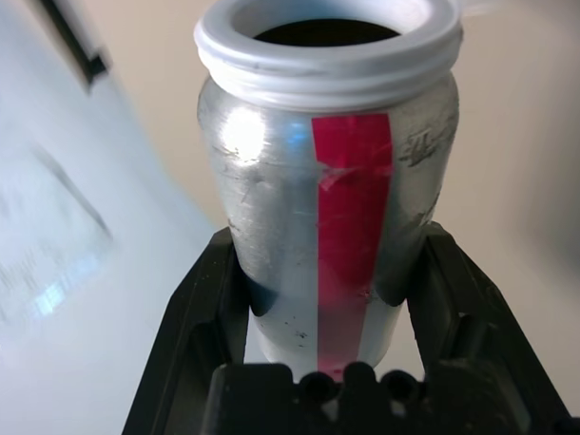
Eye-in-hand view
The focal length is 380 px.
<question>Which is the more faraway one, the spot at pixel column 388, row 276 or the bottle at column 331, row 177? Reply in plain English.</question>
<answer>Of the spot at pixel column 388, row 276 and the bottle at column 331, row 177, the more remote from the camera is the spot at pixel column 388, row 276.</answer>
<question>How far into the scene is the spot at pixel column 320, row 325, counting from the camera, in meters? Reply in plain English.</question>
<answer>The z-distance from the camera to the spot at pixel column 320, row 325 is 0.093 m.</answer>
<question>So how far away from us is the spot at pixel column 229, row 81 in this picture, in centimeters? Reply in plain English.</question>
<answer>In this image, the depth of the spot at pixel column 229, row 81 is roughly 6.0 cm.</answer>
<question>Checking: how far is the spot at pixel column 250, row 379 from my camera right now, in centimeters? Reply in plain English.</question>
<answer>From the lens, the spot at pixel column 250, row 379 is about 6.2 cm away.</answer>
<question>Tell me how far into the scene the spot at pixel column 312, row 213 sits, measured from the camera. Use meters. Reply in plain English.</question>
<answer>The estimated depth of the spot at pixel column 312, row 213 from the camera is 0.068 m.</answer>
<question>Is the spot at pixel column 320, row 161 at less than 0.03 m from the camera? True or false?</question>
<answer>false</answer>
